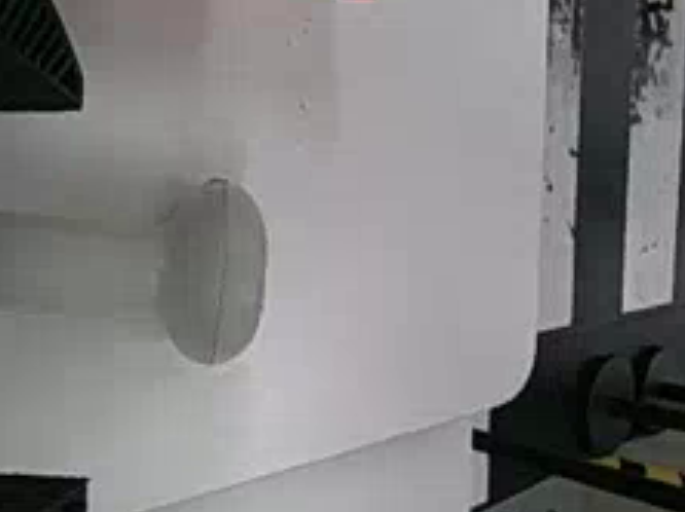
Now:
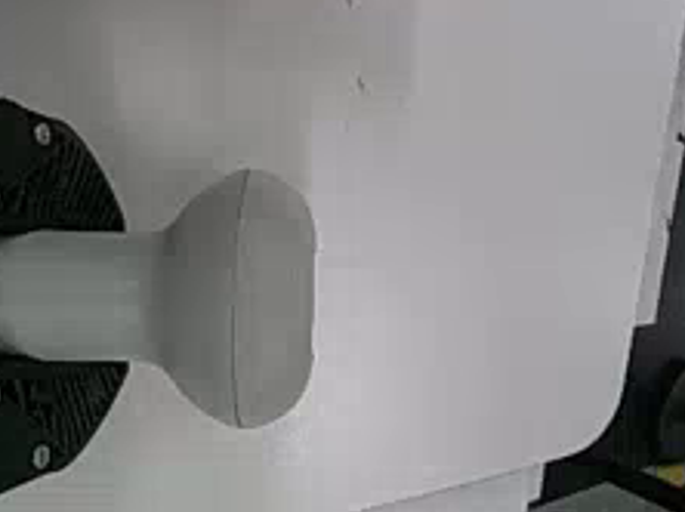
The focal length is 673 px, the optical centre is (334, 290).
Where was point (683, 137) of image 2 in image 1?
[574, 151]
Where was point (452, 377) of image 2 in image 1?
[392, 344]
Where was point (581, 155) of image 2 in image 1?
[475, 157]
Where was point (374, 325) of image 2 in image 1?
[326, 302]
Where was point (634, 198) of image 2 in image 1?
[522, 190]
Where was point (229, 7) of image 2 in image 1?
[194, 56]
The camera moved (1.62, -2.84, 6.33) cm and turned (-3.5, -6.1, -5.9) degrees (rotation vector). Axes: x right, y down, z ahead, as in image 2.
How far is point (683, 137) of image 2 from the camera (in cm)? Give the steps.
In image 1: (574, 151)
Lens distortion: small
With the camera's turn undone = (574, 151) rotated by (3.5, 6.1, 5.9) degrees = (679, 131)
Parallax in y = 131 - 137 = -6 px, too small to triangulate
Depth by eye ≈ 176.0 cm
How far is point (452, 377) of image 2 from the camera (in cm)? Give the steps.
In image 1: (392, 344)
Lens distortion: small
With the camera's turn undone = (392, 344) rotated by (3.5, 6.1, 5.9) degrees = (461, 313)
Parallax in y = 313 - 377 = -64 px
Pixels from centre = 313 - 290 = 23 px
Depth = (focal length * move down - pixels from centre * move ahead) / parallax = (673 * (-2.84) - 23 * 6.33) / (-64) = (-1911.32 - 145.59) / (-64) = -2056.91 / (-64) = 32.1 cm
